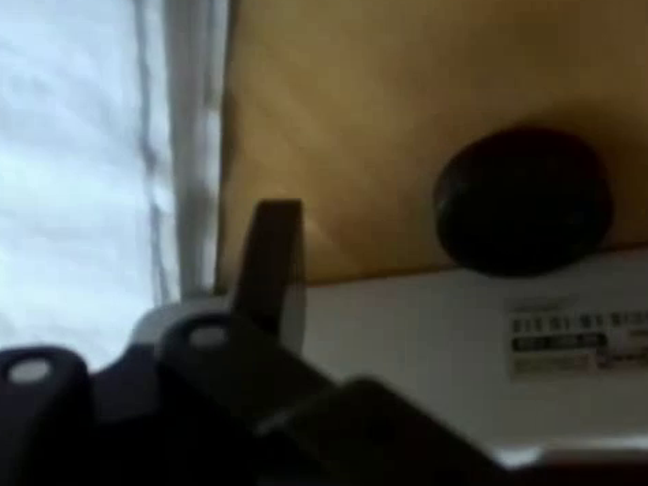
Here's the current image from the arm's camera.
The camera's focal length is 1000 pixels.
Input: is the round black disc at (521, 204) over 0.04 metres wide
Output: no
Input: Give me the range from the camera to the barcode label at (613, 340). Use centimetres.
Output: The barcode label at (613, 340) sits about 17.5 centimetres away.
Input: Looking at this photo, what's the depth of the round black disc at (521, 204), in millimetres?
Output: The round black disc at (521, 204) sits about 166 millimetres away.
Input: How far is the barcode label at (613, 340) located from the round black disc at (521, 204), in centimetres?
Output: They're about 3.1 centimetres apart.
